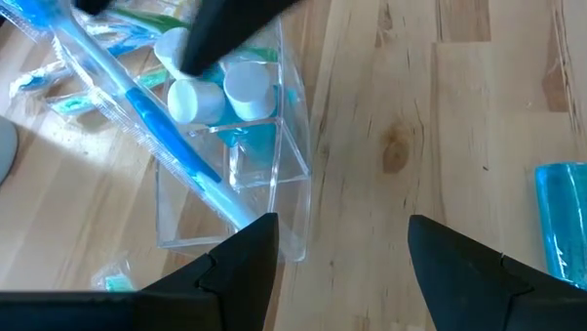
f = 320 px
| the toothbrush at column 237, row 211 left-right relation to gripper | Left. |
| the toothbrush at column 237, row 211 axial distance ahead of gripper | 7 centimeters. |
